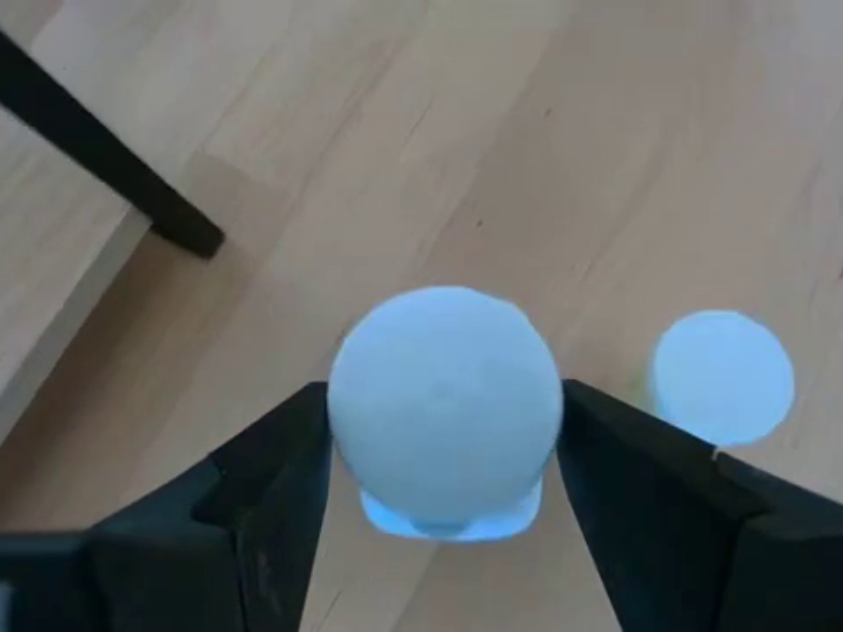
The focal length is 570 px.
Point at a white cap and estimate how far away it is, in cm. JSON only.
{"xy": [722, 371], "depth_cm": 10.7}
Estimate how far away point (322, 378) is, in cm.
17.8
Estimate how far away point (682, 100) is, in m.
0.187
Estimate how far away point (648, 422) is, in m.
0.086
